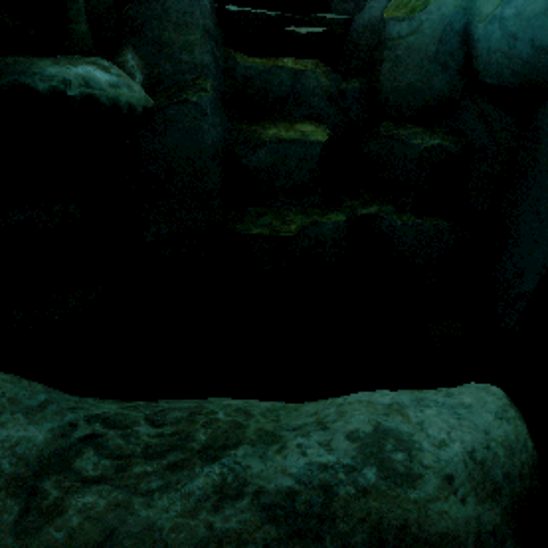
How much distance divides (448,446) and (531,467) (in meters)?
0.69

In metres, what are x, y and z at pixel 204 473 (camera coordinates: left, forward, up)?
(0.40, 4.16, -1.29)

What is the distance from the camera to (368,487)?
13.0 feet

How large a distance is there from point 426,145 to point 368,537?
7.35 meters

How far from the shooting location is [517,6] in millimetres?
9072

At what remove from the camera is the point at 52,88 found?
23.3 ft

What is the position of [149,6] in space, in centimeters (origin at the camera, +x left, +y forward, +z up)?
(164, 973, 378)

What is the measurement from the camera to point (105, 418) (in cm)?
484

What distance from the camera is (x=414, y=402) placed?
4920 mm

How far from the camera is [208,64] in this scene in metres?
9.84

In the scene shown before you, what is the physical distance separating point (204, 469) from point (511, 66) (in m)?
8.06

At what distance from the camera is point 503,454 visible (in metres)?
4.36

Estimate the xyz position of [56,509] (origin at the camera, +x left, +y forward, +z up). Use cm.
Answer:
(120, 388, -137)

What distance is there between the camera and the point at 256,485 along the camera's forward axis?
405cm

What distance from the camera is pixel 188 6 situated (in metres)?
9.77
